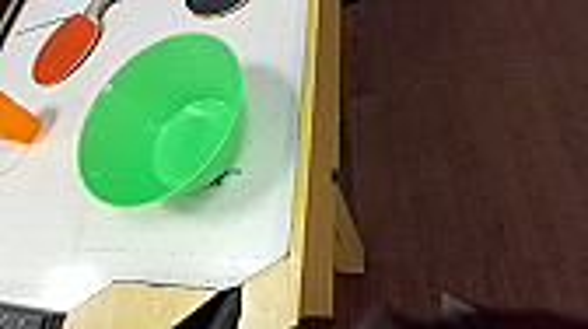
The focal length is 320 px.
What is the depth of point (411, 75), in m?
1.197
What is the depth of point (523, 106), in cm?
100.5
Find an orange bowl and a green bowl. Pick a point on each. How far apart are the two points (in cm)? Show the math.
Orange bowl: pixel (15, 117), depth ≈ 49.5 cm
Green bowl: pixel (162, 117), depth ≈ 41.7 cm
Difference across the image ≈ 26.3 cm
Depth difference = 49.5 - 41.7 = 7.8 cm
Total distance = √(difference across the image² + depth difference²) = √(26.3² + 7.8²) = 27.4 cm
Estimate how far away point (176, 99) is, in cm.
41.4
